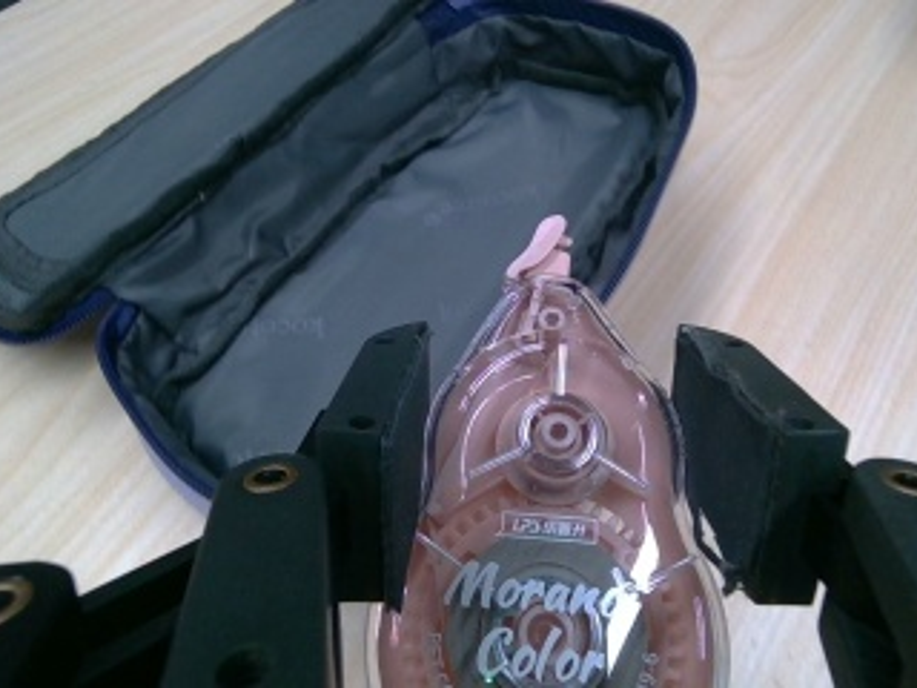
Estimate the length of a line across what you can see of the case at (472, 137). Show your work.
Actual span ≈ 21.4 cm
Opposite edges: (101, 326), (674, 35)
Span in pixels = √((674 - 101)² + (326 - 35)²) = 643 px
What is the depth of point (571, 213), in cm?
22.7
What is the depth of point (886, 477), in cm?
6.8
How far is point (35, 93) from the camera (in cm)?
30.1
